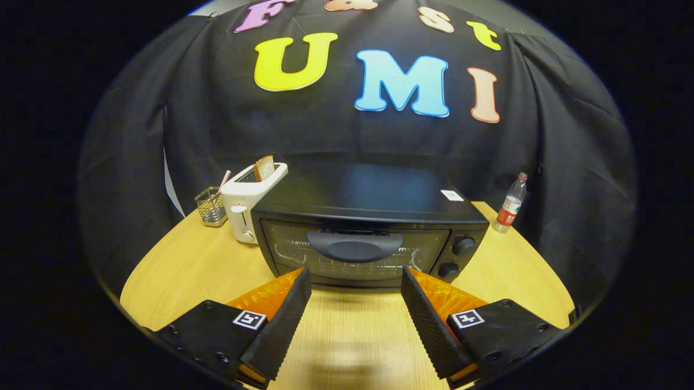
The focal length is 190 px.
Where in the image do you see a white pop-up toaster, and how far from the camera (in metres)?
(250, 199), 0.315 metres

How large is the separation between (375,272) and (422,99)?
690mm

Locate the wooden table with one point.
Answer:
(184,273)

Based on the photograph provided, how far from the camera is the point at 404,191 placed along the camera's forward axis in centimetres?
26.9

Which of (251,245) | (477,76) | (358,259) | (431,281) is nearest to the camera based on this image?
(431,281)

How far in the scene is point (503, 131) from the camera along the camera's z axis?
0.611 m

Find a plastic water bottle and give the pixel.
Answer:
(510, 204)

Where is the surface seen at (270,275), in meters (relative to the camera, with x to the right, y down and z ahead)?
(-0.137, 0.161, 0.293)

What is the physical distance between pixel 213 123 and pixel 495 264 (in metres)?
1.101

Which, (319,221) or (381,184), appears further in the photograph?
(381,184)

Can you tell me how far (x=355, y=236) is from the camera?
200 mm

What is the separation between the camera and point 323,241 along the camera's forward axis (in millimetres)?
199

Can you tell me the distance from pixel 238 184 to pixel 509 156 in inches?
40.85

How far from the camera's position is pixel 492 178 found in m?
0.713

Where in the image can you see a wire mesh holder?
(210,207)

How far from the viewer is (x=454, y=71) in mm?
532

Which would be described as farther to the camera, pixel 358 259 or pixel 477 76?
pixel 477 76

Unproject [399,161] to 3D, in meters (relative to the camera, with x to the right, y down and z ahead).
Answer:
(0.199, -0.150, 0.709)

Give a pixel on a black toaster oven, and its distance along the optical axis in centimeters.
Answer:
[369,232], 20.3 centimeters

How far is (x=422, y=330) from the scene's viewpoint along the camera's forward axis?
0.077 m

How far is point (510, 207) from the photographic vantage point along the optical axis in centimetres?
38.6

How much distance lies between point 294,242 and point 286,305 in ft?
0.442
